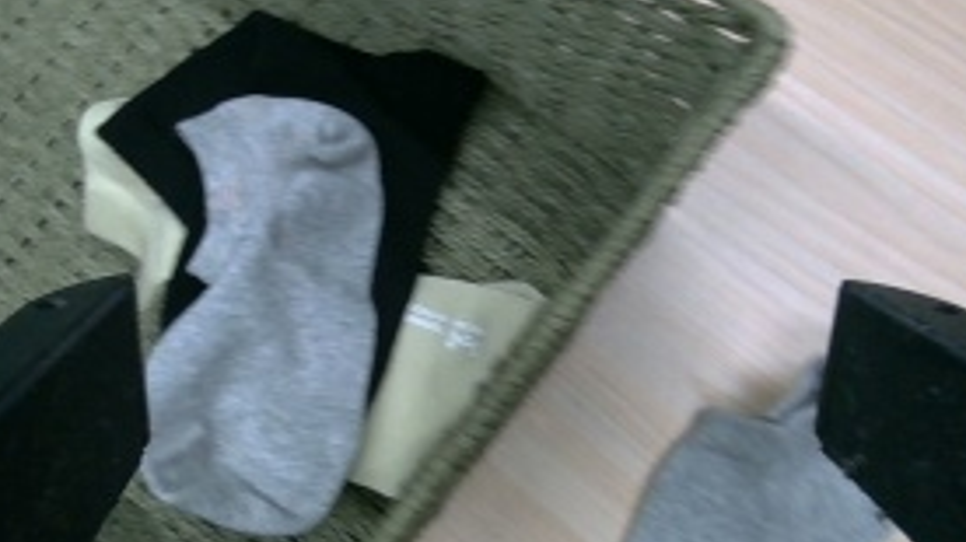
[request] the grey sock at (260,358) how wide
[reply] 5.8 centimetres
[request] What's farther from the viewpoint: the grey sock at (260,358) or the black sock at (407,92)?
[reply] the black sock
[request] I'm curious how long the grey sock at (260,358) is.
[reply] 14.1 centimetres
